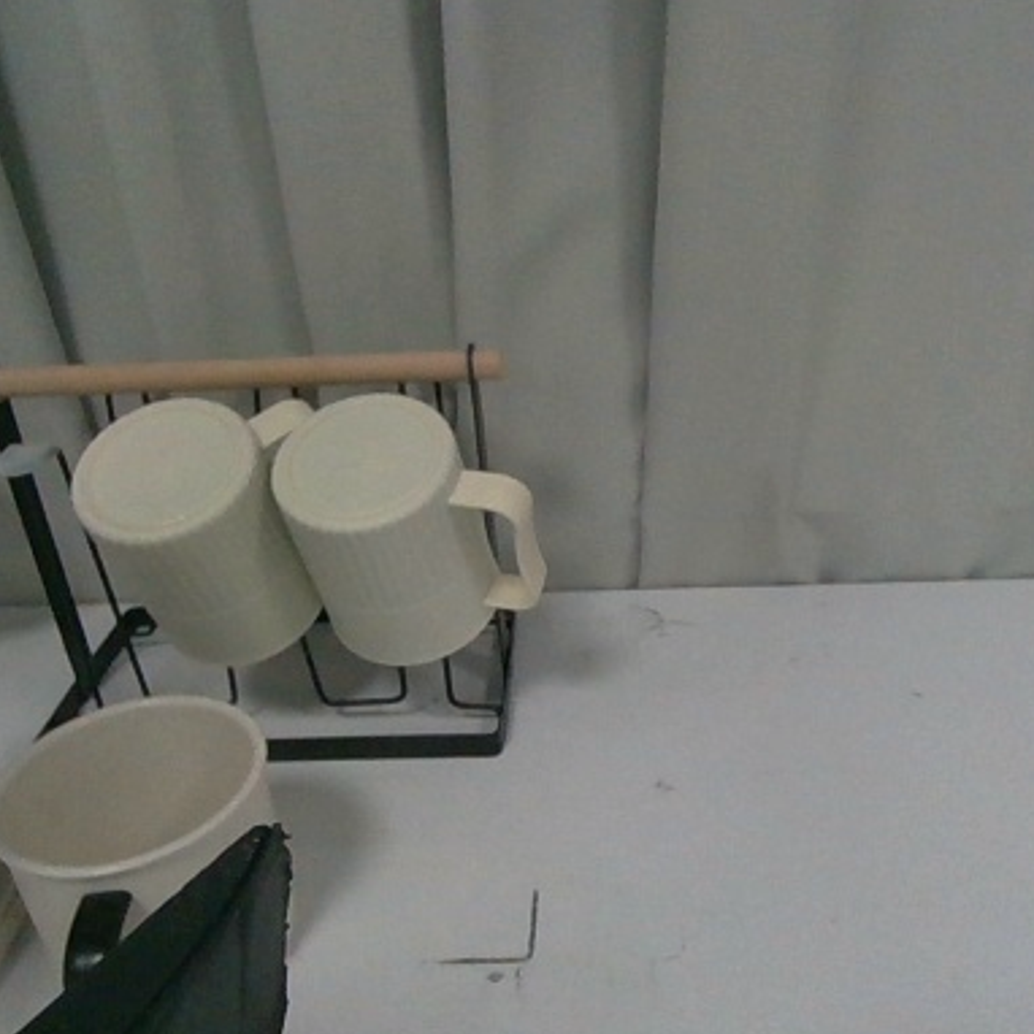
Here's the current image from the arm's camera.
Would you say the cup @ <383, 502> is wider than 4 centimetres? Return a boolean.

true

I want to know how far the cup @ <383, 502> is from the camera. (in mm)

418 millimetres, roughly.

